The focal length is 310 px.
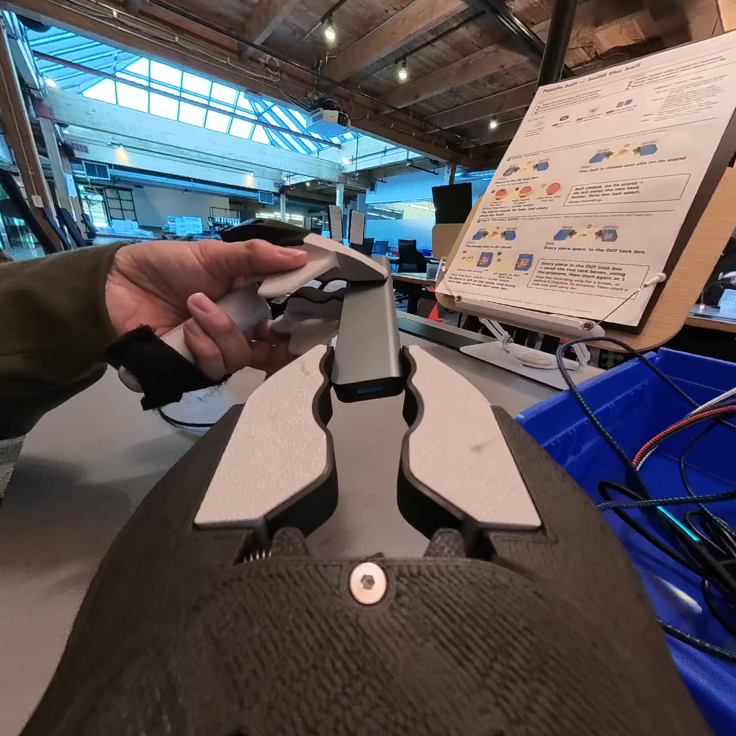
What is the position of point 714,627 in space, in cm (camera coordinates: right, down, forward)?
(18.0, 13.5, 16.1)

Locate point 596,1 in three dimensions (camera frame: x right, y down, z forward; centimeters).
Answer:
(230.2, -368.7, 310.9)

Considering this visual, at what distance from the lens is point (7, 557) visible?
0.17m

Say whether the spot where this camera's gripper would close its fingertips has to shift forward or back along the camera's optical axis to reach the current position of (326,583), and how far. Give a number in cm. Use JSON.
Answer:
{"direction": "back", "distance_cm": 9.5}

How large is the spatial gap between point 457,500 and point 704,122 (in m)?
0.60

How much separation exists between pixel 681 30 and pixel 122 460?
492.3 cm

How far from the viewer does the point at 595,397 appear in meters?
0.21

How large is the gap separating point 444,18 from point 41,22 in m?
4.61

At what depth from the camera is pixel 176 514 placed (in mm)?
64

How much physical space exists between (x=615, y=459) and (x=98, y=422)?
46.8cm

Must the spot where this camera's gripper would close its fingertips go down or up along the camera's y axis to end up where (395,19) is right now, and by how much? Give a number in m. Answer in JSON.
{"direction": "up", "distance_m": 4.126}

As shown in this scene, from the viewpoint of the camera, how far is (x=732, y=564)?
6.67 inches

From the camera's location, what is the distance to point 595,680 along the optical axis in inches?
1.60

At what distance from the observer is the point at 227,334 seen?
0.602ft

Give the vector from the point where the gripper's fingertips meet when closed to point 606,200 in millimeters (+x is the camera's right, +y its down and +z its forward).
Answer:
(326, -221, 278)

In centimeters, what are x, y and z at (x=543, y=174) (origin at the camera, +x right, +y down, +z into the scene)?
(28.3, -31.1, 49.7)

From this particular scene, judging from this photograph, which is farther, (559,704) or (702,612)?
(702,612)

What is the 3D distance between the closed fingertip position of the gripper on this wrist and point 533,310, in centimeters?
38.2

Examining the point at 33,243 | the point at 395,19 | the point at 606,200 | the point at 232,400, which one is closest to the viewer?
the point at 232,400

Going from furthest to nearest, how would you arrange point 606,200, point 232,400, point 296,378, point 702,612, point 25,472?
1. point 606,200
2. point 232,400
3. point 25,472
4. point 702,612
5. point 296,378

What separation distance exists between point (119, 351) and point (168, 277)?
52 millimetres

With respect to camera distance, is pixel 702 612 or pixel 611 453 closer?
pixel 702 612

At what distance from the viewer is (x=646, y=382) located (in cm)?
28.3

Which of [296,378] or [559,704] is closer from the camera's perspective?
[559,704]

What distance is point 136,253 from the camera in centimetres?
18.2

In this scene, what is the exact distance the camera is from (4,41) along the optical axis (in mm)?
3193

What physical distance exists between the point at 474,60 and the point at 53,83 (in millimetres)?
6400
